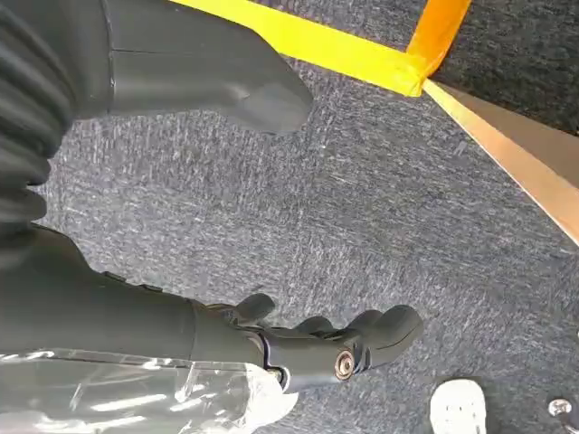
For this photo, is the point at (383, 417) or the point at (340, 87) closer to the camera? the point at (340, 87)
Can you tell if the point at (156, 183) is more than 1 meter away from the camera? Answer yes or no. no
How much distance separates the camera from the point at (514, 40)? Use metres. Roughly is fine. 0.58 meters
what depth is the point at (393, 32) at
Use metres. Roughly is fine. 0.61 meters
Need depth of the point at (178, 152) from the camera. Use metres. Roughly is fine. 0.78 meters
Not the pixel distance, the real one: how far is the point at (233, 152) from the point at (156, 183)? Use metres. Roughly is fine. 0.19 meters
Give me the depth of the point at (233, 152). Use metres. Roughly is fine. 0.76 meters
